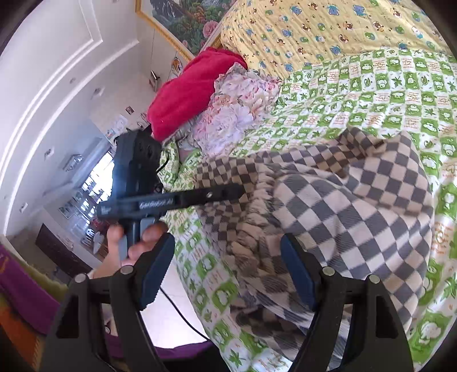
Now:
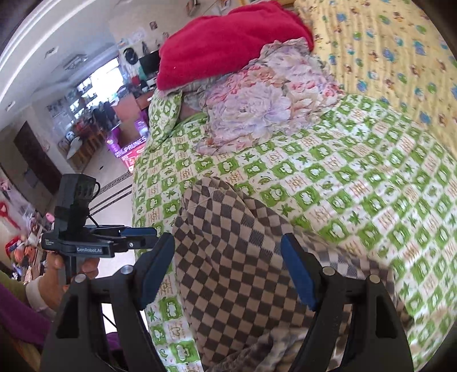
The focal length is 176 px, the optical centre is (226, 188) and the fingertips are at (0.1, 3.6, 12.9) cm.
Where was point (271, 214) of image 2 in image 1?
[257, 162]
